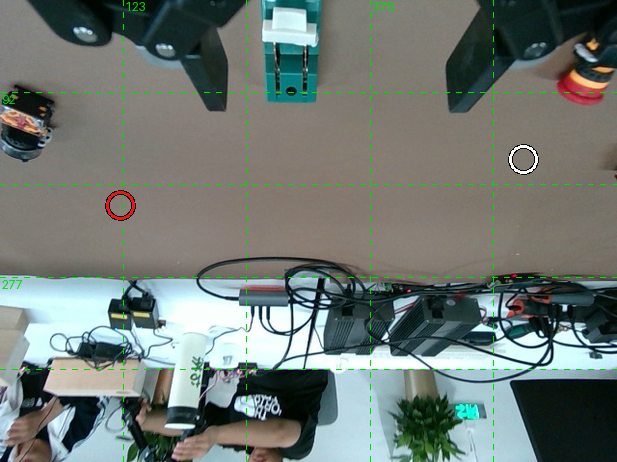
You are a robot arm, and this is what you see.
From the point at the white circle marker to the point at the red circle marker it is 505 mm.
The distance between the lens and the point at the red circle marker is 495 mm.
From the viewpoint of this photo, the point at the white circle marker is 431 mm away.
